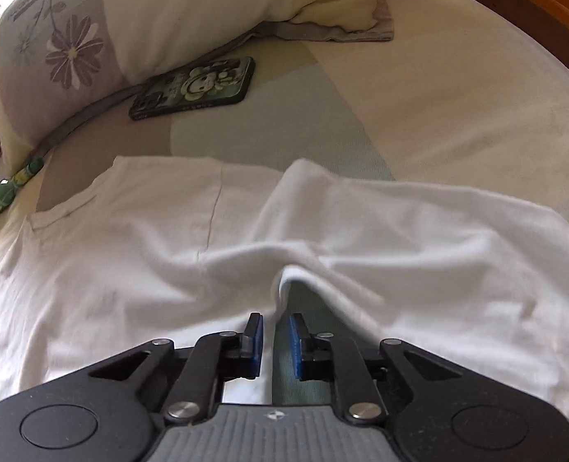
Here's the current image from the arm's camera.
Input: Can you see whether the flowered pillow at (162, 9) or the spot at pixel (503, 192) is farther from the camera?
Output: the flowered pillow at (162, 9)
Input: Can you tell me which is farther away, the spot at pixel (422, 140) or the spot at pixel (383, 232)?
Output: the spot at pixel (422, 140)
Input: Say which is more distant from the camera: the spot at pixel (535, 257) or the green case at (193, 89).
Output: the green case at (193, 89)
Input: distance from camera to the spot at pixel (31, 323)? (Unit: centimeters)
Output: around 25.1 centimetres
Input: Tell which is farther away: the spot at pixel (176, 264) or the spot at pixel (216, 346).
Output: the spot at pixel (176, 264)
